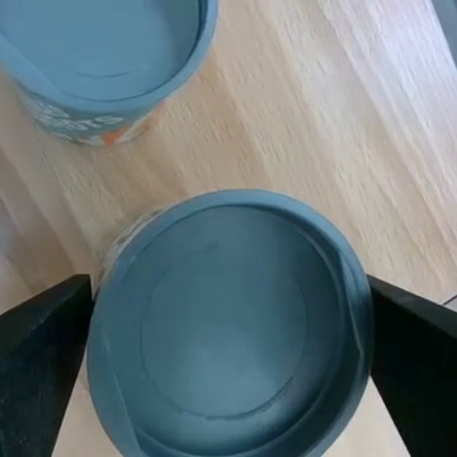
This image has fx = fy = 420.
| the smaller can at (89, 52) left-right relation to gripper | Left. |
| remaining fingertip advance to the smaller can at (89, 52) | 2.0 cm. |
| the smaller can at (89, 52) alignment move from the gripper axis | Left 3.7 cm / up 6.0 cm. |
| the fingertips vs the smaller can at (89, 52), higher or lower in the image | Lower. |
